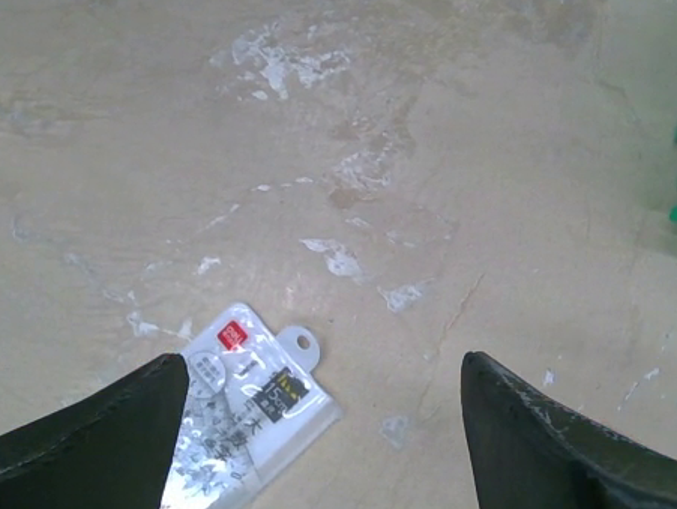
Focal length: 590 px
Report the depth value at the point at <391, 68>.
32.6 centimetres from the camera.
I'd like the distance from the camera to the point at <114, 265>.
I'd estimate 32.2 centimetres.
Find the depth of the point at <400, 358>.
Around 30.7 centimetres.
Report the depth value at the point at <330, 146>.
32.3 centimetres.
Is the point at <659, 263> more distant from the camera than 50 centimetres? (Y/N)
N
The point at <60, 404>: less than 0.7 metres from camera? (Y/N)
Y
